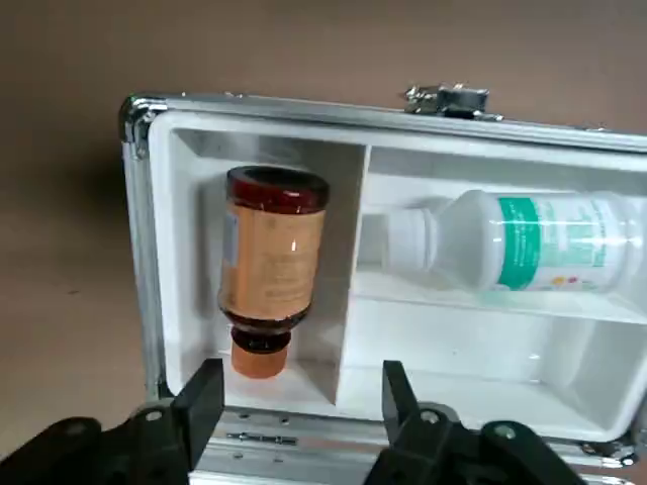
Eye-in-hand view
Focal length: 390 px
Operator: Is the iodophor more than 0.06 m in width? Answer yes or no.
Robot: no
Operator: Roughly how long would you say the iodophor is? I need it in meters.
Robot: ~0.102 m
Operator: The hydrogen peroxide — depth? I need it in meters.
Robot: ~0.153 m
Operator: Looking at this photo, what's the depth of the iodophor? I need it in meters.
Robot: ~0.161 m
